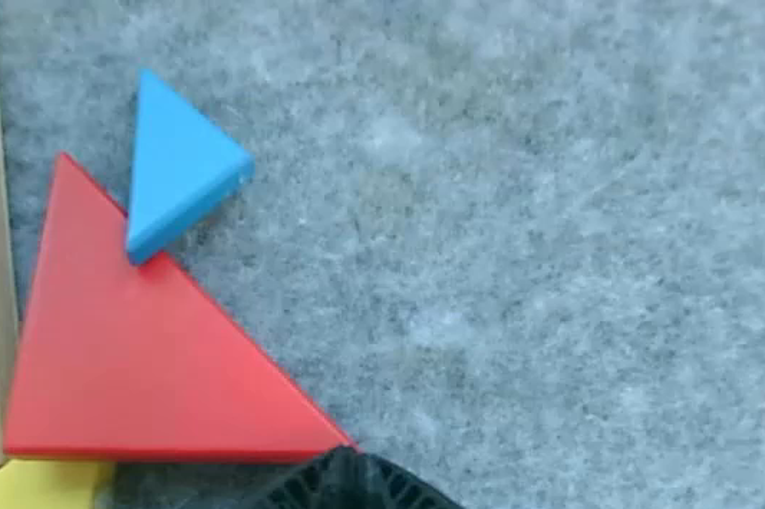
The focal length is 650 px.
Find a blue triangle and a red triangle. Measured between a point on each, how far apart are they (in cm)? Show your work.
Blue triangle: at (188, 165), depth ~ 13.5 cm
Red triangle: at (134, 369), depth ~ 12.6 cm
Offset in the image plane ~ 4.3 cm
Depth offset = 13.5 - 12.6 = 0.9 cm
Total distance = sqrt(offset in the image plane**2 + depth offset**2) = sqrt(4.3**2 + 0.9**2) = 4.4 cm
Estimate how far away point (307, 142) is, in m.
0.14
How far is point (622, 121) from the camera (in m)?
0.14
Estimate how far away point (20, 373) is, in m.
0.12
